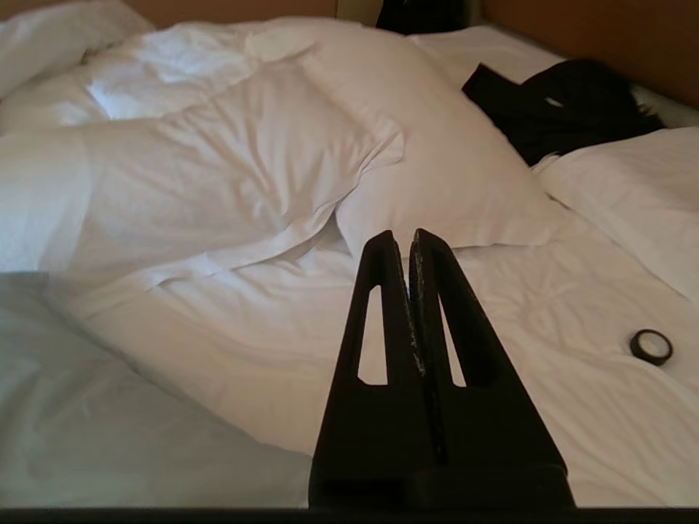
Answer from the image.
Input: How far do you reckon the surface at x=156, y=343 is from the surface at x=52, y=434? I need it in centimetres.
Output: About 29.1 centimetres, straight-line.
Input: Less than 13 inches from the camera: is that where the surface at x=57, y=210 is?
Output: No
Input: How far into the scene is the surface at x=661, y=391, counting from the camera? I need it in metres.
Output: Roughly 0.610 metres.
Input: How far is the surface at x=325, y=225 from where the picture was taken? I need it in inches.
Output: It's 34.9 inches away.
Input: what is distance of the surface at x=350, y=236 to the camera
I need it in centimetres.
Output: About 81.0 centimetres from the camera.
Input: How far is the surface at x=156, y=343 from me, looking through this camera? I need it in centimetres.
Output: The camera is 69.3 centimetres from the surface at x=156, y=343.
